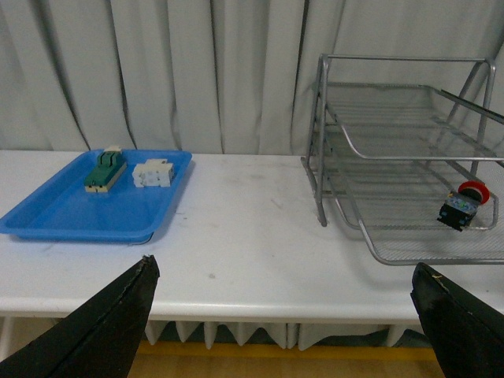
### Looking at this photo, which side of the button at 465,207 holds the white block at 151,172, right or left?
left

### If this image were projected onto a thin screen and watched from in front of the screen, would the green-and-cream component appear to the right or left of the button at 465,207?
left

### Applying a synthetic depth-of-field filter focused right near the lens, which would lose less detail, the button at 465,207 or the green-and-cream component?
the button

